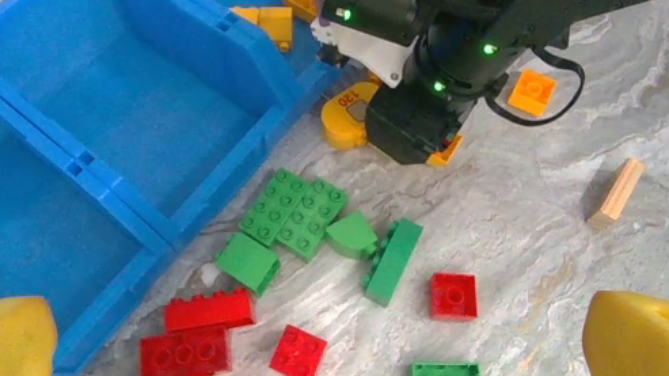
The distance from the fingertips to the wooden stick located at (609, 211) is 0.405 m.
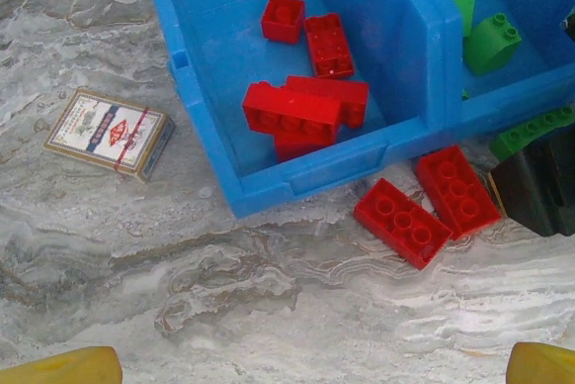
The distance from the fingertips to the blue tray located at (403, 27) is 0.221 m.
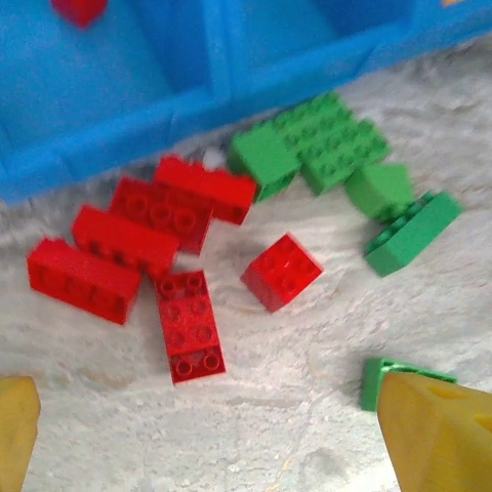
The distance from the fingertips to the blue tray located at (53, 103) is 0.273 m.
